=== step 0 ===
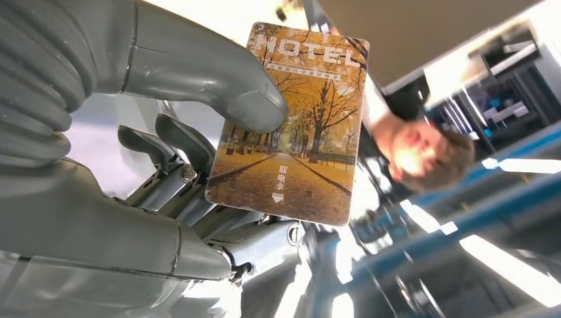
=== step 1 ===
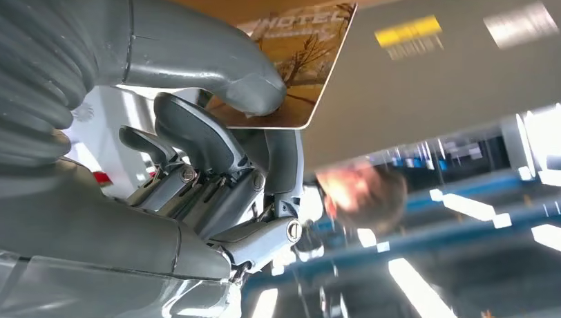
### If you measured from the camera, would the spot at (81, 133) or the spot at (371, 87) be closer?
the spot at (371, 87)

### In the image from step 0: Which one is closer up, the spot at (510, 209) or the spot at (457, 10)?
the spot at (457, 10)

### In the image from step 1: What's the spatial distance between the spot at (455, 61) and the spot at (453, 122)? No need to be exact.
0.08 meters

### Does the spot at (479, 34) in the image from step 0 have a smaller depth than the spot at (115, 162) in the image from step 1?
yep

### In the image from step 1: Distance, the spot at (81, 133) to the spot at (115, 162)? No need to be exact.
0.23 meters

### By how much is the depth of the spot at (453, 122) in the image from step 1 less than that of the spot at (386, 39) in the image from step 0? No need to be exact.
0.05 meters

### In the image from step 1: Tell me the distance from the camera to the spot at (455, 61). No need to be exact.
0.34 meters

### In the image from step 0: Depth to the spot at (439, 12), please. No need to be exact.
0.36 meters

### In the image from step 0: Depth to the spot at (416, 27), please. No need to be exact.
0.36 meters

